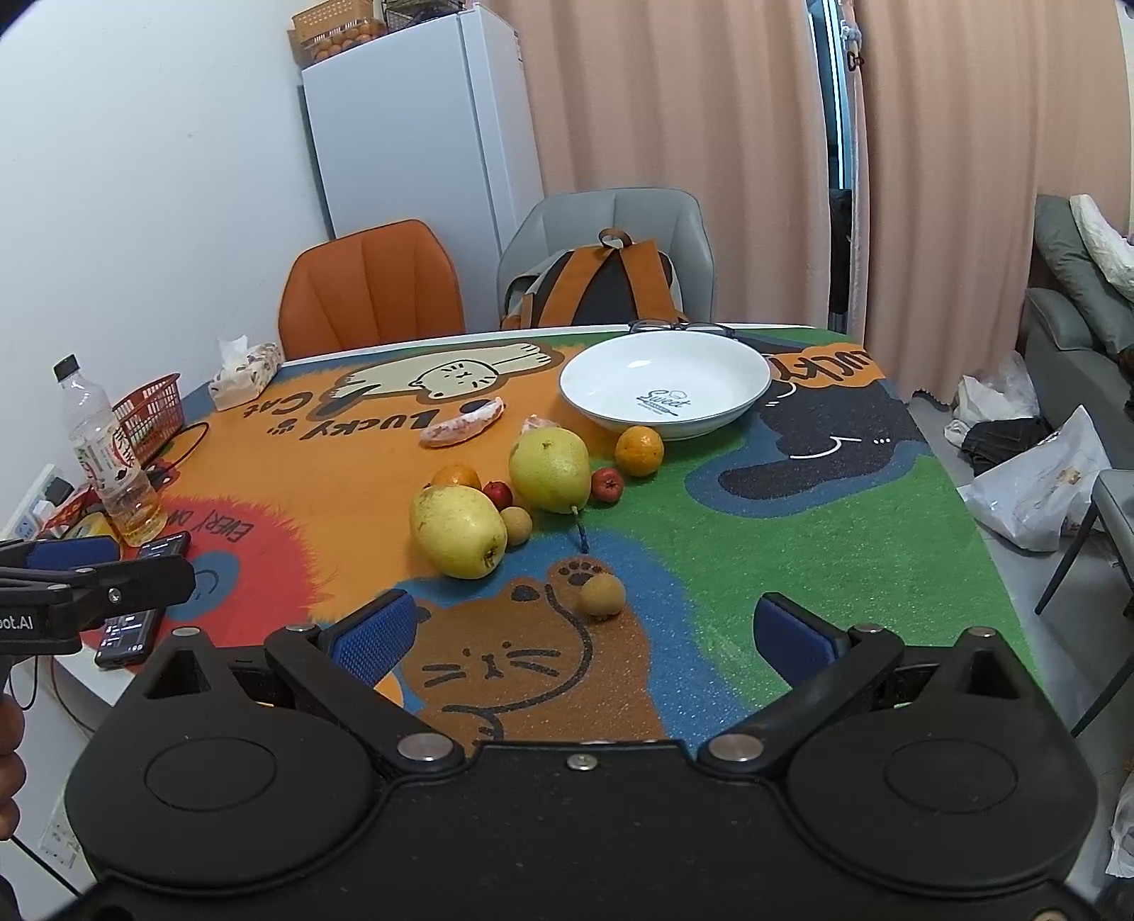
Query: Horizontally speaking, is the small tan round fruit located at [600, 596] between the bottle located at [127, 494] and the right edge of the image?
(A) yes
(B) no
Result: A
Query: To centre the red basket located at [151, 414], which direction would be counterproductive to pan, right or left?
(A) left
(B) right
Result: B
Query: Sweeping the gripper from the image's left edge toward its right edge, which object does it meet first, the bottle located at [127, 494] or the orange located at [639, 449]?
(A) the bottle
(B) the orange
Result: A
